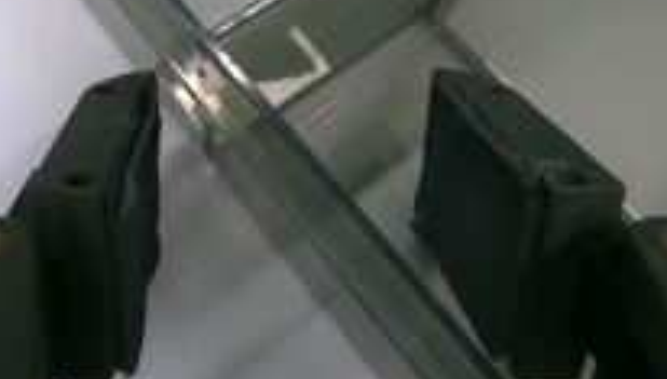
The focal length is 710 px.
Find the distance between the spot at (247,364) and the spot at (176,179). (Unit: millimetres) Tell me briefly. approx 30 millimetres
Tell me the distance from the viewpoint to the spot at (176,179). (Unit: millimetres) Tell me briefly. 110 millimetres from the camera.
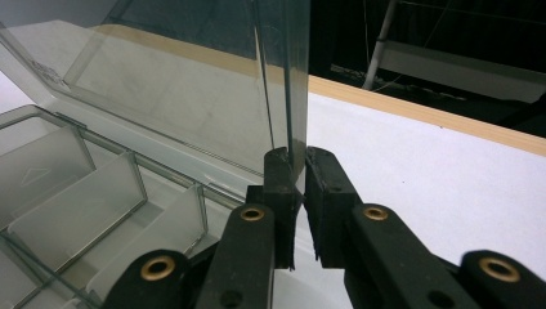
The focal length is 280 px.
Find the distance between the spot at (23,157) and the spot at (384,32). (Unit: millimetres) Tell me briefly. approx 1473 millimetres
Tell me the distance from the viewpoint to the spot at (462,246). (Unit: millimetres) Tell me briefly. 170 millimetres from the camera.
